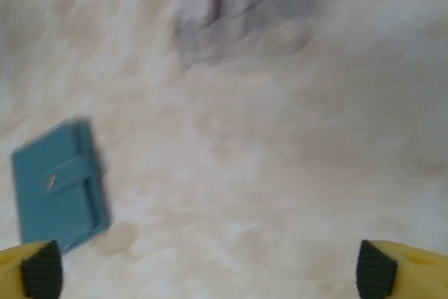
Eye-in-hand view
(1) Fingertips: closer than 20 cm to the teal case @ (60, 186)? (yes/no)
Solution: No
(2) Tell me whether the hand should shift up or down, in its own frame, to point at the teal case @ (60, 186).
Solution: Down
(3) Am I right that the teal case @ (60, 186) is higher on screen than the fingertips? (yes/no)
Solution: Yes
